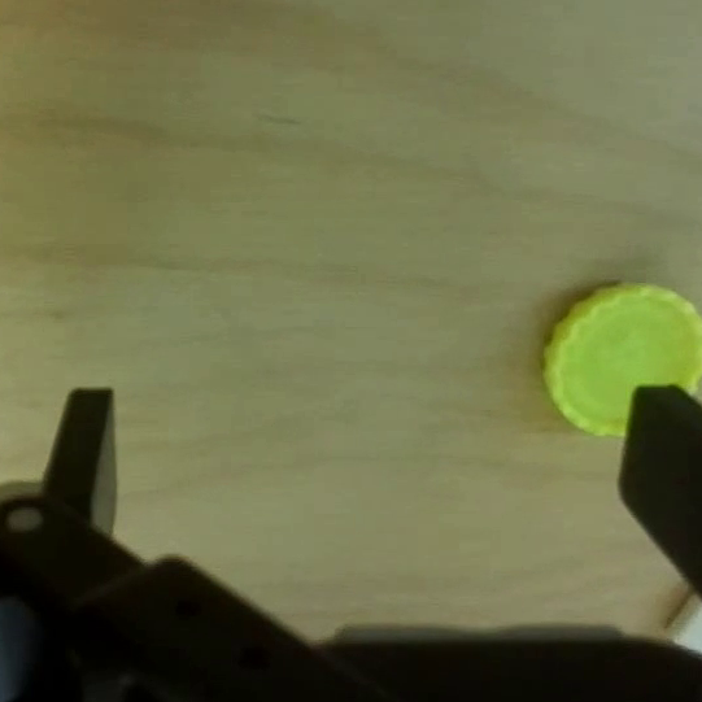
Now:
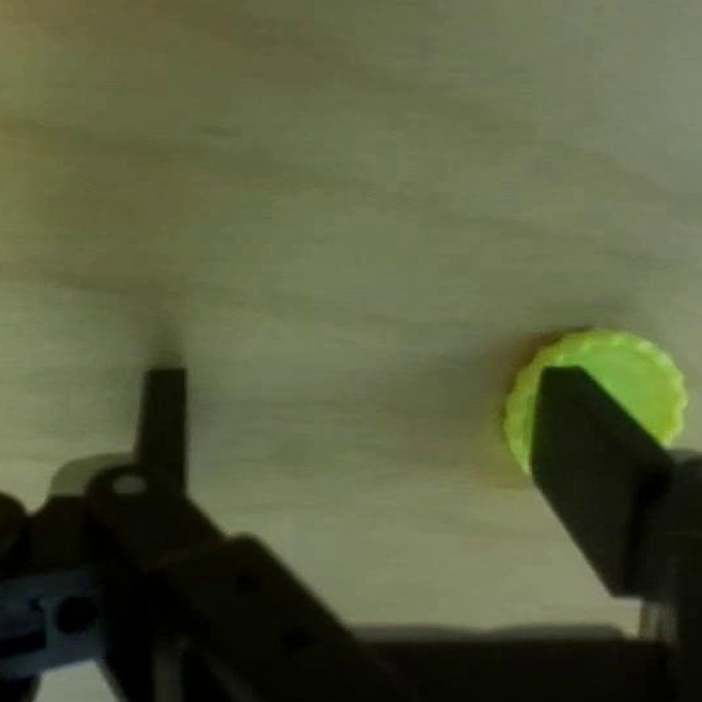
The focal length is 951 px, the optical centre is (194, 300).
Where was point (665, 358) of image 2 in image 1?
[688, 307]
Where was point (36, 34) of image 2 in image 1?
[116, 41]
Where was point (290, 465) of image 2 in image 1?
[350, 420]
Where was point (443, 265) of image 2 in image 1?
[485, 232]
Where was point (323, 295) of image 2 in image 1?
[377, 264]
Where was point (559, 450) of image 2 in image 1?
on the gripper
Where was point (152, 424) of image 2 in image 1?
on the gripper
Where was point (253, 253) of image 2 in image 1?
[313, 230]
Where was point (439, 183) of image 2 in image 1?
[480, 158]
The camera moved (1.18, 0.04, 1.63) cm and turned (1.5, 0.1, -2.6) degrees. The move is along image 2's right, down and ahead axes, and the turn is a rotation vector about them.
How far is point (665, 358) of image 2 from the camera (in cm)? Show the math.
Same point in image 1: (688, 307)
Lens distortion: small
Corrected for the turn = (688, 307) rotated by (-1.5, -0.1, 2.6) degrees = (685, 354)
Disparity in x = 685 - 665 = 20 px
Pixels from centre = 685 - 194 = 491 px
Depth = (focal length · move right - pixels from centre · move ahead) / disparity = (951 · 1.18 - 491 · 1.63) / 20 = (1122.18 - 800.33) / 20 = 321.85 / 20 = 16.1 cm
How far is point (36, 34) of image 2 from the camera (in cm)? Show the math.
Same point in image 1: (116, 41)
Lens distortion: small
Corrected for the turn = (116, 41) rotated by (-1.5, -0.1, 2.6) degrees = (126, 64)
Disparity in x = 126 - 36 = 90 px
Pixels from centre = 126 - 194 = -68 px
Depth = (focal length · move right - pixels from centre · move ahead) / disparity = (951 · 1.18 - (-68) · 1.63) / 90 = (1122.18 - (-110.84)) / 90 = 1233.02 / 90 = 13.7 cm
